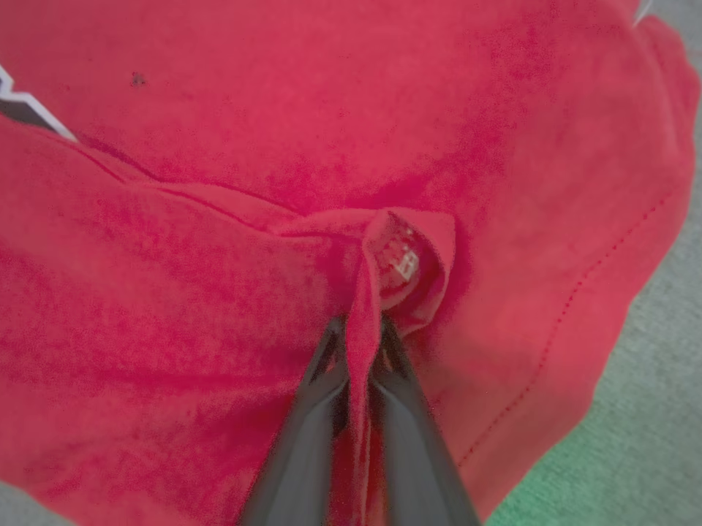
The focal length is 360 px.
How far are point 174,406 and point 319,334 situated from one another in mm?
43

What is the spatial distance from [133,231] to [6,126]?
0.182 feet

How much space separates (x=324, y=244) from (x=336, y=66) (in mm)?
57

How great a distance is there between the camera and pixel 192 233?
0.327ft

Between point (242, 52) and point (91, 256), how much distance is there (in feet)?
0.250

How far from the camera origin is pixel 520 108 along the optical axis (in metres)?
0.108

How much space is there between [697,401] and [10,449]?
0.197 m

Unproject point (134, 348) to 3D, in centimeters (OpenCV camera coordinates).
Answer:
(-6.0, 2.4, 9.8)

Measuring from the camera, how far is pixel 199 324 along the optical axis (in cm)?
9.8

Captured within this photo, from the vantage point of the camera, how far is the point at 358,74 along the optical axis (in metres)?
0.110

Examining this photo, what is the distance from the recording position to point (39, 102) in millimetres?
110

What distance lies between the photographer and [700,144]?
117 mm

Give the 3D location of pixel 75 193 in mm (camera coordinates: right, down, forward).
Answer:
(-80, -20, 103)

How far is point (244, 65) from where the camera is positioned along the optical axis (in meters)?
0.111

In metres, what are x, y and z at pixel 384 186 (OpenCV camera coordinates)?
(0.010, -0.022, 0.105)

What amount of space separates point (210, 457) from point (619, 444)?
11.4 cm

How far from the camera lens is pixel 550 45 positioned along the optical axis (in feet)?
0.348

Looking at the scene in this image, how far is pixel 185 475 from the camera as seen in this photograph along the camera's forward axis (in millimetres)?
95
